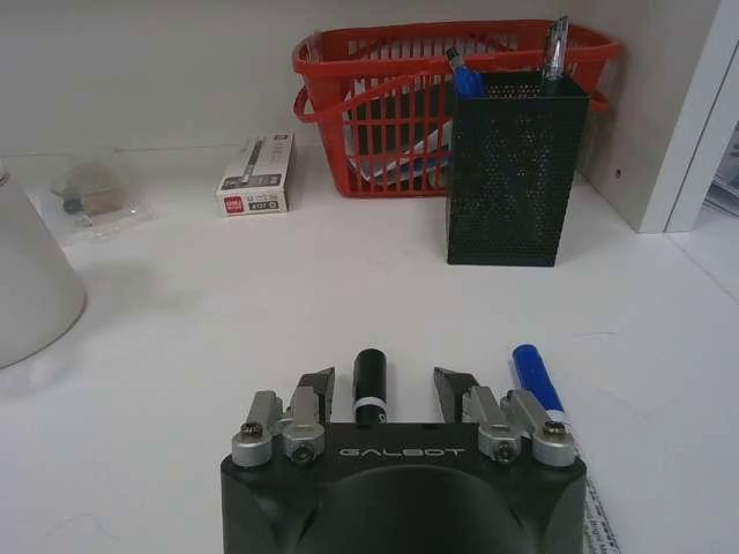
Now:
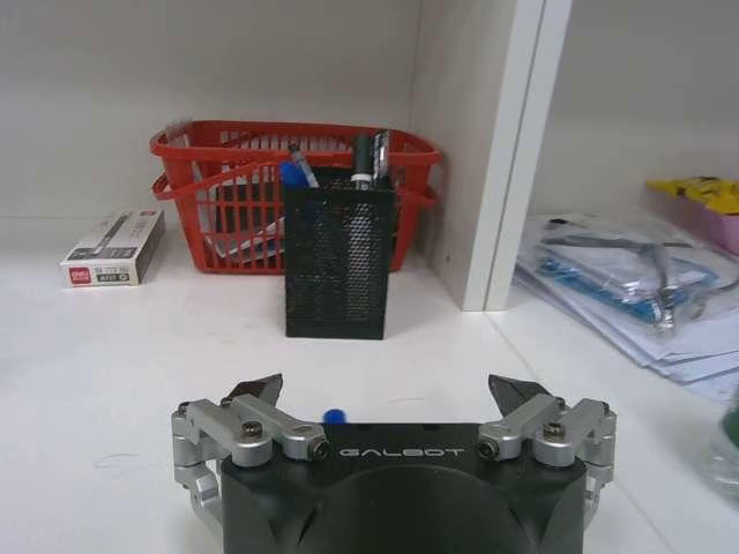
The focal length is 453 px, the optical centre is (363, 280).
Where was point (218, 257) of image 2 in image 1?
[363, 181]
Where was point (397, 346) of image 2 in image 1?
[571, 274]
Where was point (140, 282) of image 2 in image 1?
[288, 209]
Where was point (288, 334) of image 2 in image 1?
[449, 260]
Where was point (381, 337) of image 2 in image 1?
[552, 264]
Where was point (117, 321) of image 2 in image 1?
[276, 249]
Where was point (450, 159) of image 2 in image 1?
[630, 52]
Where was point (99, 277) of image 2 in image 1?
[251, 206]
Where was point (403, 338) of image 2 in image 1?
[576, 265]
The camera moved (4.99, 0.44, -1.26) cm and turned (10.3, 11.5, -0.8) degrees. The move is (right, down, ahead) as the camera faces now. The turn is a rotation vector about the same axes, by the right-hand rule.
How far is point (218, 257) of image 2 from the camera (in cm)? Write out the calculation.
Same point in image 1: (363, 181)
Lens distortion: small
Without the rotation = (363, 181) rotated by (-10.3, -11.5, 0.8) degrees = (272, 262)
Parallax in x = 272 - 218 = 54 px
Pixels from centre = 272 - 363 = -91 px
Depth = (focal length * move right - pixels from centre * move ahead) / parallax = (453 * 4.99 - (-91) * (-1.26)) / 54 = (2260.47 - 114.66) / 54 = 2145.81 / 54 = 39.7 cm
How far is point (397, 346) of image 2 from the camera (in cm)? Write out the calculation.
Same point in image 1: (571, 274)
Lens distortion: small
Without the rotation = (571, 274) rotated by (-10.3, -11.5, 0.8) degrees = (470, 356)
Parallax in x = 470 - 397 = 73 px
Pixels from centre = 470 - 363 = 107 px
Depth = (focal length * move right - pixels from centre * move ahead) / parallax = (453 * 4.99 - 107 * (-1.26)) / 73 = (2260.47 - (-134.82)) / 73 = 2395.29 / 73 = 32.8 cm
